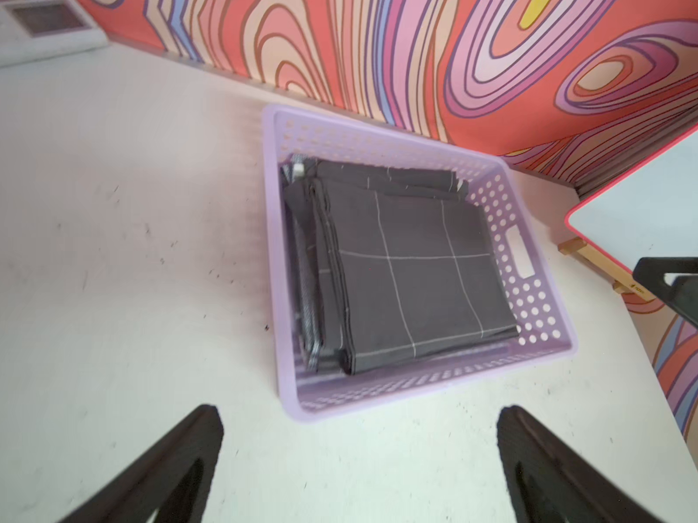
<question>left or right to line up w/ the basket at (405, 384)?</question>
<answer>Right</answer>
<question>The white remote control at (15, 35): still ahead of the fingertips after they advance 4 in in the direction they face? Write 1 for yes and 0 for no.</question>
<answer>1</answer>
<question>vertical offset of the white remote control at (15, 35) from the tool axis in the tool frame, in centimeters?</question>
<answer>Up by 13.6 cm</answer>
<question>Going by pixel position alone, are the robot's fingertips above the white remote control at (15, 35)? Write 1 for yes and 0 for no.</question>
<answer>0</answer>
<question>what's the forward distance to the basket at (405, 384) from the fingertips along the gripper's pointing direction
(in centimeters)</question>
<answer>11.1 cm</answer>
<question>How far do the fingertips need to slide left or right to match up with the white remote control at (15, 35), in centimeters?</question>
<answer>Left by 30.8 cm</answer>
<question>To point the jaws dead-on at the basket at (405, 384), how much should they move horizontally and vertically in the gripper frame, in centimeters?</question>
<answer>Right by 4.0 cm; down by 11.1 cm</answer>
